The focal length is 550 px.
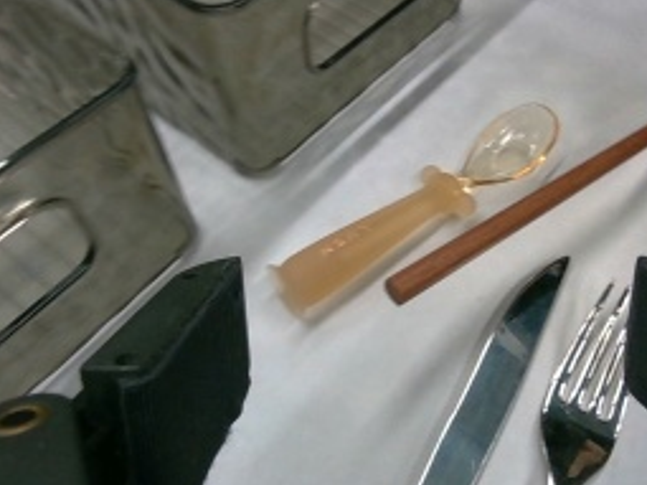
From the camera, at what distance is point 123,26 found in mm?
204

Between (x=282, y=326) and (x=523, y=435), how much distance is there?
0.282 feet

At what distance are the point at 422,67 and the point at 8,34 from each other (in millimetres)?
161

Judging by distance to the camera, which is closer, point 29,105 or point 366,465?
point 366,465

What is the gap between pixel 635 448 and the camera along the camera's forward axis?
0.159 meters

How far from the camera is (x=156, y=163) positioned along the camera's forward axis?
0.559 ft

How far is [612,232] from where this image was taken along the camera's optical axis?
0.662 feet

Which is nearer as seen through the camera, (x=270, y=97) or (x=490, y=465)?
(x=490, y=465)

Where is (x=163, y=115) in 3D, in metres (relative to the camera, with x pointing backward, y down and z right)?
(-0.239, -0.053, -0.065)

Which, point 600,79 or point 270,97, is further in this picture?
point 600,79

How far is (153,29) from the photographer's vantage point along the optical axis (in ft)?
0.617

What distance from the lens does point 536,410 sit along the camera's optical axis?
0.168 meters

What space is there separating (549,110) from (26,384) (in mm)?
209

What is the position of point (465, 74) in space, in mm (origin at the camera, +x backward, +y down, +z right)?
(-252, -78, 67)

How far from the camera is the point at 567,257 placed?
19.2cm

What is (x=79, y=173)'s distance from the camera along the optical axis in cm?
14.9

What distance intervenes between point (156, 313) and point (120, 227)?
99 millimetres

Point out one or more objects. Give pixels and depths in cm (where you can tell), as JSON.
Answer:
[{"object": "brown chopstick", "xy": [529, 206]}, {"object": "knife", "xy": [483, 405], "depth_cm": 16.8}, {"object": "amber spoon", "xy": [402, 224], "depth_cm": 19.8}]
